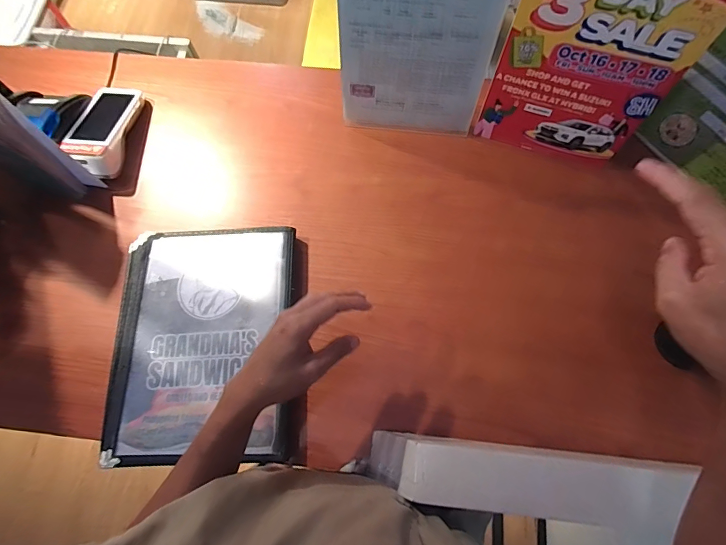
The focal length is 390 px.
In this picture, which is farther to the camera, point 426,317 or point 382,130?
point 382,130

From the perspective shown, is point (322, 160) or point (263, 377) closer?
point (263, 377)

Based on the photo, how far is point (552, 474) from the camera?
390mm

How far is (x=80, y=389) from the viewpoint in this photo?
1.761 ft

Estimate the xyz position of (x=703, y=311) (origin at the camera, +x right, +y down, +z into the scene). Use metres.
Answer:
(0.206, 0.024, 0.236)

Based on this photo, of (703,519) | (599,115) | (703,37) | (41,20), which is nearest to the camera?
(703,519)

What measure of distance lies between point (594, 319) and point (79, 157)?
0.790 m

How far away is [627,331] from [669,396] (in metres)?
0.087

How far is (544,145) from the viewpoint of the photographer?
63.5 centimetres

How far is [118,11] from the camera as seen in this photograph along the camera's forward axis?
83.64 inches

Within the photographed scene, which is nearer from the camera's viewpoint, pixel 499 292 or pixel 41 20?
pixel 499 292

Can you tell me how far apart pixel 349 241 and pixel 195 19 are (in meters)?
2.077

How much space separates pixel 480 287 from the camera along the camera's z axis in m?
0.569

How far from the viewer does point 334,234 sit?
60.9cm

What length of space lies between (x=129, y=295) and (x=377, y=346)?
14.55 inches

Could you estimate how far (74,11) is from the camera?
2.046 metres

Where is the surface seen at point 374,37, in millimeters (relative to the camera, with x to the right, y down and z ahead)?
(15, -321, 532)

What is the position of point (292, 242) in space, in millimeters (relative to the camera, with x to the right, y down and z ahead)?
(-105, -45, 582)

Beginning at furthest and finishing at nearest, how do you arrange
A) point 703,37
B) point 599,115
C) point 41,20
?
point 41,20
point 599,115
point 703,37

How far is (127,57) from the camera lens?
2.420 ft

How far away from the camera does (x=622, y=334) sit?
1.669 feet

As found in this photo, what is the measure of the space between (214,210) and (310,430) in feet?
1.233
